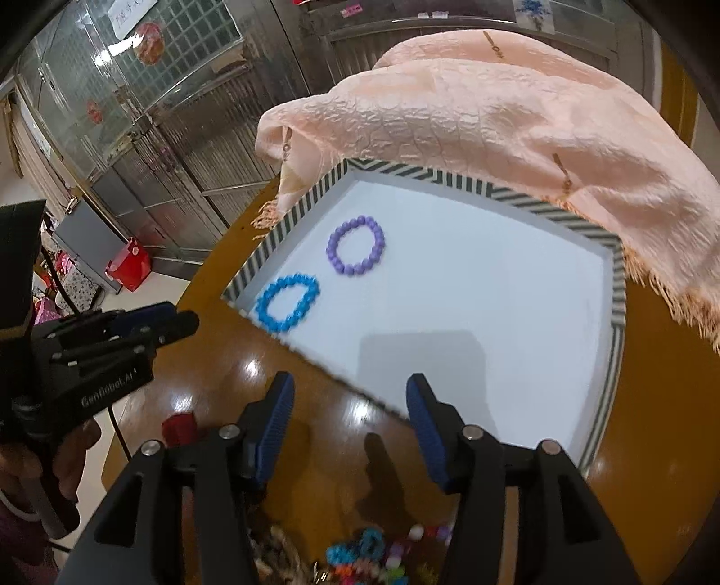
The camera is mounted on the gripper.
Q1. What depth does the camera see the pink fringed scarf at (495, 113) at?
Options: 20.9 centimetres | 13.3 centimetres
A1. 20.9 centimetres

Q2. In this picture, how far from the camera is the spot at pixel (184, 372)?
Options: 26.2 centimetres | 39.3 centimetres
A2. 26.2 centimetres

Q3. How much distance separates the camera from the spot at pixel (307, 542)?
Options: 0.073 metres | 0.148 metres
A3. 0.148 metres

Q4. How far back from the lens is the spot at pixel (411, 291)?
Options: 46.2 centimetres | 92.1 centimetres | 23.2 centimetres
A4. 23.2 centimetres

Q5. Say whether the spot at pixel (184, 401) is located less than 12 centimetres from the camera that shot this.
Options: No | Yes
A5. No

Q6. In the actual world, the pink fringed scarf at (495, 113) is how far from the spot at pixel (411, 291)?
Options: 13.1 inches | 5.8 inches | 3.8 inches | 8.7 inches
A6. 8.7 inches

